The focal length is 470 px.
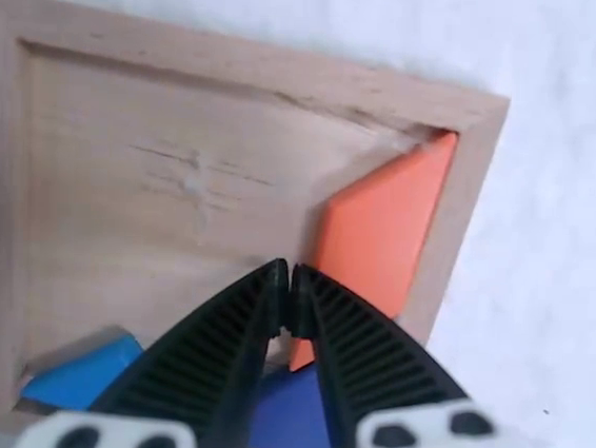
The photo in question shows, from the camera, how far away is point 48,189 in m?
0.116

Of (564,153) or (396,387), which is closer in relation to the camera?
(396,387)

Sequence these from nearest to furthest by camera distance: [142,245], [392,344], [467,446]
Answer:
[467,446]
[392,344]
[142,245]

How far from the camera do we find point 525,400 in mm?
135

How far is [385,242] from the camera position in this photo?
4.38 inches

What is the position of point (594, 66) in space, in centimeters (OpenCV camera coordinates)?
(6.6, -3.5, 10.3)

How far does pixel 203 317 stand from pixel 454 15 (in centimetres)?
8.4

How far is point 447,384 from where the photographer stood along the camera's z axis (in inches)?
3.28

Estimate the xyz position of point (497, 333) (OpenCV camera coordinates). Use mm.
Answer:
(54, 30, 128)

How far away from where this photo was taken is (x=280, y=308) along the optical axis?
4.56 inches

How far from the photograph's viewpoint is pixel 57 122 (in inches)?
4.36

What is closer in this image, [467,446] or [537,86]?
[467,446]

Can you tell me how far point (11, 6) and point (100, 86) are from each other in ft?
0.071

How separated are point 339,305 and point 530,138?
59 millimetres

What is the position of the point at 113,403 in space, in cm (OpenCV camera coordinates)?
(-3.1, 3.0, 8.2)

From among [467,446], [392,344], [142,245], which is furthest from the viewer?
[142,245]

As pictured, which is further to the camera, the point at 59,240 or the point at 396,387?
the point at 59,240

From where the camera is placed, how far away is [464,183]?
10.6cm

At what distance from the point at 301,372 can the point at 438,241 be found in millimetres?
50

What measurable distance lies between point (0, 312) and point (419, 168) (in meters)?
0.111

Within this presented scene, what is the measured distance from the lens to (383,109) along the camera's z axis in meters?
0.101

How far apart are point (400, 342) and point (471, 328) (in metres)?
0.043

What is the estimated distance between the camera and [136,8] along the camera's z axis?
103mm
